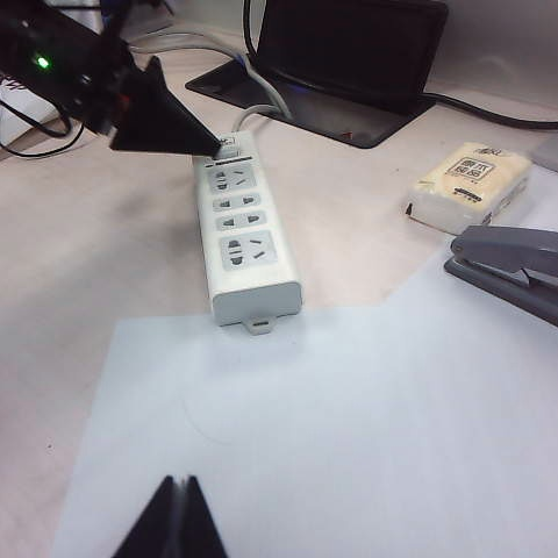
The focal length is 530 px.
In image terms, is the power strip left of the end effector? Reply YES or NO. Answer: NO
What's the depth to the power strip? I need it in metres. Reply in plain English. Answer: The depth is 0.321 m.
